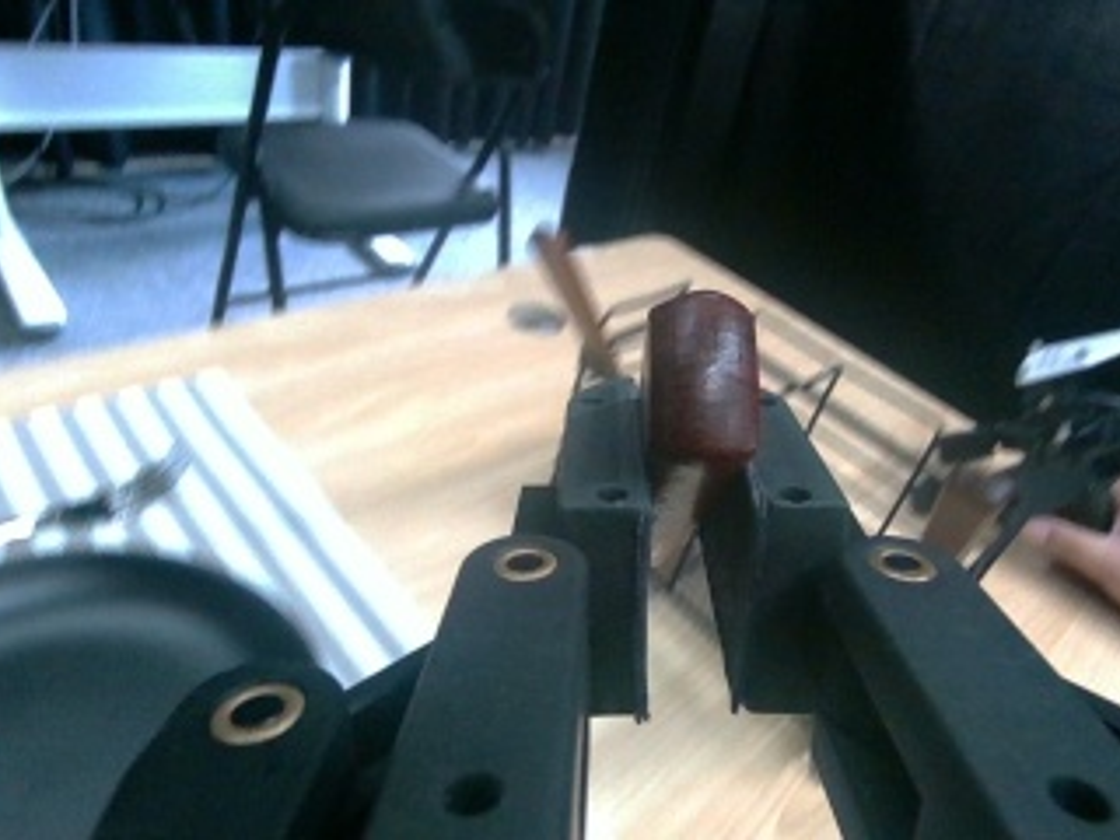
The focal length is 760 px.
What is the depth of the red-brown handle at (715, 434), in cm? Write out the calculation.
Physical span ≈ 1.2 cm
Opposite edges: (649, 434), (757, 434)
Span in pixels = 757 − 649 = 108 px
Depth = focal length × physical span / span in pixels = 760 × 1.2 / 108 = 8.4 cm
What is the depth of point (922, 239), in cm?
140.1
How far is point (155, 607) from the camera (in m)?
0.333
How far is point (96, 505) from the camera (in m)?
0.388
